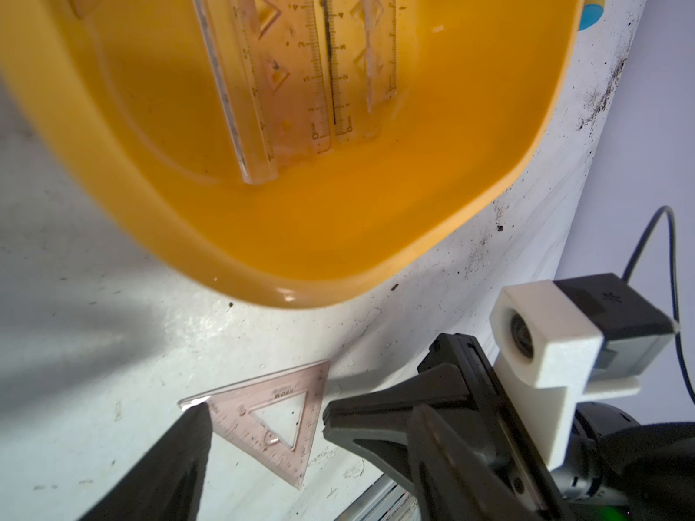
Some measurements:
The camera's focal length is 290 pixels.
- ok so point (219,417) and point (410,441), which one is further away from the camera in this shot
- point (219,417)
- How far is point (621,293) from where the picture was taken?
- roughly 0.136 meters
- Point (551,247) — depth?
- roughly 0.545 meters
- Please compute the straight-line distance between point (621,293) and point (551,247).
- roughly 0.471 meters
- Work out how far point (123,277) is from the camera's viewpoint.
- roughly 0.088 meters
